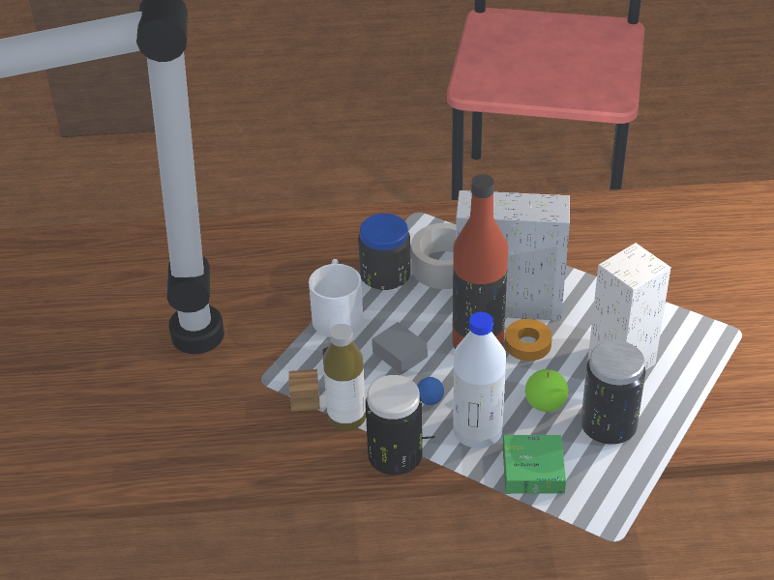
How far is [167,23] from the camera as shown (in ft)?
5.251

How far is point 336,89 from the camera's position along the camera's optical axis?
12.875 ft

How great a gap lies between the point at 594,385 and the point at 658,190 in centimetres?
57.8

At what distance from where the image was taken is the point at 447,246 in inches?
83.55

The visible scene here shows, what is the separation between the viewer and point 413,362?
1.939 metres

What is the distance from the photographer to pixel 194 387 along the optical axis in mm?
1926

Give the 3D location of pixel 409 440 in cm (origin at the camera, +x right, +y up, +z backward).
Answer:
(3.0, -19.7, -175.1)

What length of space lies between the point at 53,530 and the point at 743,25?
2.599 m

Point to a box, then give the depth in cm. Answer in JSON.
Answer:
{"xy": [533, 464], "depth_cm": 176.9}

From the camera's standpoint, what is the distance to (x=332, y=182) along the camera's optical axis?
3.602 meters

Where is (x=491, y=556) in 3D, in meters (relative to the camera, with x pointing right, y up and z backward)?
(0.212, -0.537, -2.696)

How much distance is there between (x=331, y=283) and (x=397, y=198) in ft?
5.080

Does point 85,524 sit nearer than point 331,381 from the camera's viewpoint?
No

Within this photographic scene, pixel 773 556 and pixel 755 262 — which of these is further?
pixel 773 556

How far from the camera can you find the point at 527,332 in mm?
1977

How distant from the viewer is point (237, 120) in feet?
12.542

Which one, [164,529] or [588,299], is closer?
[588,299]

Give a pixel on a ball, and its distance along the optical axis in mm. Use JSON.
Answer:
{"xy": [431, 391], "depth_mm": 1861}

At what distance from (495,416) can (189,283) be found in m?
0.469
